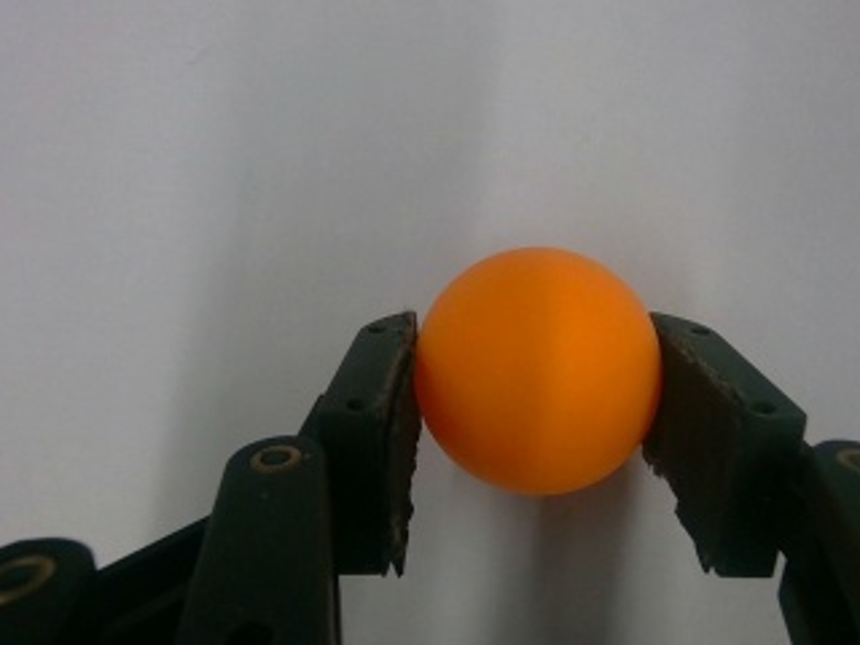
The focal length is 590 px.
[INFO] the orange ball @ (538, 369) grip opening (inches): 1.4
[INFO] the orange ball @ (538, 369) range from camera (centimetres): 7.3
